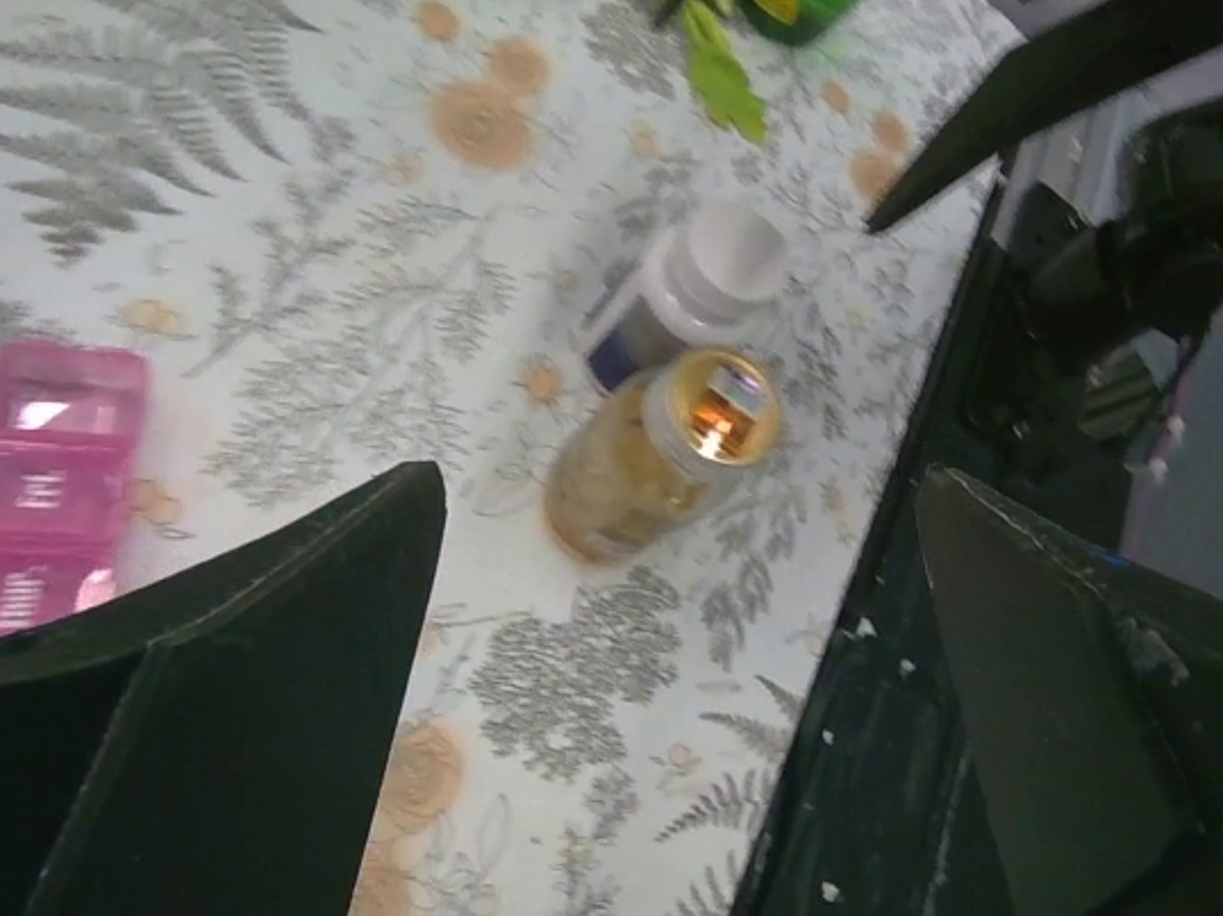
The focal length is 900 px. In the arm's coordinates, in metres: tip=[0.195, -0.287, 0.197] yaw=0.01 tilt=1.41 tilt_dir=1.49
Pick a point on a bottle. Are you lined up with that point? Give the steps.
Bottle: pixel (703, 278)
Where the gripper would land if it went straight down: (433, 671)
Error right in the image ≈ 0.049 m
Error up in the image ≈ 0.112 m
Image right, in the arm's axes = (cos(yaw), sin(yaw)) = (cos(0.01), sin(0.01)) = (1.000, 0.010)
Image up, in the arm's axes = (-sin(yaw), cos(yaw)) = (-0.010, 1.000)
Move = error right · image right + error up · image up = 0.049 · (1.000, 0.010) + 0.112 · (-0.010, 1.000) = (0.048, 0.112) m
New position = tip + move = (0.195, -0.287) + (0.048, 0.112) = (0.243, -0.175) m
Length of the move = √(0.048² + 0.112²) = 0.122 m
Lined up (within 0.02 m)? 0.122 ≥ 0.02, so no
